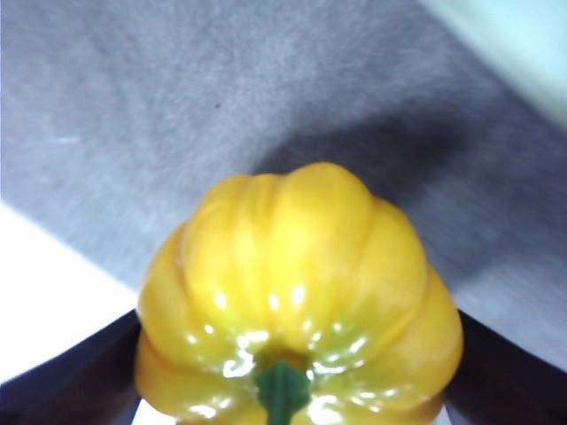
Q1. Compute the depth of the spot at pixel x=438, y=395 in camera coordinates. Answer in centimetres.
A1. Approx. 8.9 centimetres

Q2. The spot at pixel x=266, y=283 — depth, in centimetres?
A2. Approx. 7.8 centimetres

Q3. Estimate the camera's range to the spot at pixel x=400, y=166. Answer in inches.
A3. Approx. 5.2 inches

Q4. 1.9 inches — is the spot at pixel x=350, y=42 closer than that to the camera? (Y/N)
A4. N

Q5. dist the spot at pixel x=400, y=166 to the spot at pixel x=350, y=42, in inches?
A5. Approx. 1.6 inches

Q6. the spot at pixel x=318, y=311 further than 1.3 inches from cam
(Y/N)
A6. Y

